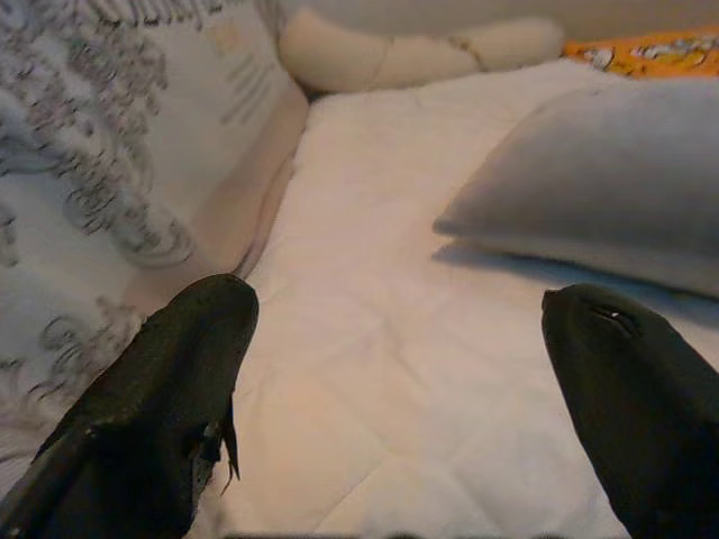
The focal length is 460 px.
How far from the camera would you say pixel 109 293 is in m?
0.31

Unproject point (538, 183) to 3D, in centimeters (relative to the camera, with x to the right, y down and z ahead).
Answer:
(15.0, -7.6, 38.9)

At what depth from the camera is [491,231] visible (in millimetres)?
422

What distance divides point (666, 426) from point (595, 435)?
0.062ft

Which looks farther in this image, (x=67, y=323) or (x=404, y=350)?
(x=404, y=350)

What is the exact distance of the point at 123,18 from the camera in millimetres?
437

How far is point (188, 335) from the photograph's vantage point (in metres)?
0.07

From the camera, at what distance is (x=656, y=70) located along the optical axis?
953 mm

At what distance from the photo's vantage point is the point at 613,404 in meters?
0.08

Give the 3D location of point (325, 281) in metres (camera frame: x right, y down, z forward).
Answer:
(-0.035, 0.008, 0.465)

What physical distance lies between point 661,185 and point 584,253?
0.246 feet

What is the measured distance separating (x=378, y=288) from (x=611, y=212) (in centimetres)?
20.7

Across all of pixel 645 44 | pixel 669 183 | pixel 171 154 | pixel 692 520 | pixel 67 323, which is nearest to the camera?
pixel 692 520

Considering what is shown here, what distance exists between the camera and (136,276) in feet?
1.15

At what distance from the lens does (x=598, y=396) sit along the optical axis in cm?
8.0

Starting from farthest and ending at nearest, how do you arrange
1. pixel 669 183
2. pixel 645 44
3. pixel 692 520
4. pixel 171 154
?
1. pixel 645 44
2. pixel 171 154
3. pixel 669 183
4. pixel 692 520

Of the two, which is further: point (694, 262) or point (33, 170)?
point (694, 262)

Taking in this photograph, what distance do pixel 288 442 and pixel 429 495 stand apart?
0.326 ft

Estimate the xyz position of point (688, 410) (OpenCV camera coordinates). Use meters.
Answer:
(0.043, 0.018, 0.060)

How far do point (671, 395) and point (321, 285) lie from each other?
0.41 meters

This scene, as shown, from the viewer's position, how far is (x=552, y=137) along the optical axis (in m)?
0.40

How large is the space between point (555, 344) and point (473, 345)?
0.28m

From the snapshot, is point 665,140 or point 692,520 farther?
point 665,140
